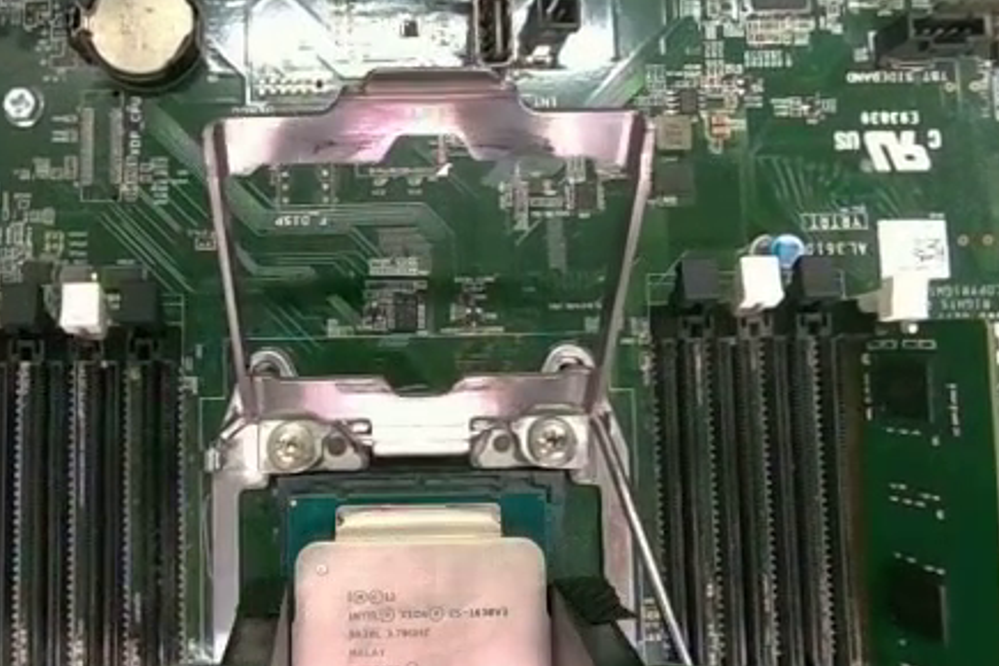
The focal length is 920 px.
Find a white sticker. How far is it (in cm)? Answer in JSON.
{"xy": [910, 244], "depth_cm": 17.1}
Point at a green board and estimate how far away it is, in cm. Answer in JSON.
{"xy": [421, 267], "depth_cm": 17.1}
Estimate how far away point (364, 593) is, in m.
0.153
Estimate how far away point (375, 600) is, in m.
0.153
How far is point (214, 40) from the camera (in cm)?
17.6
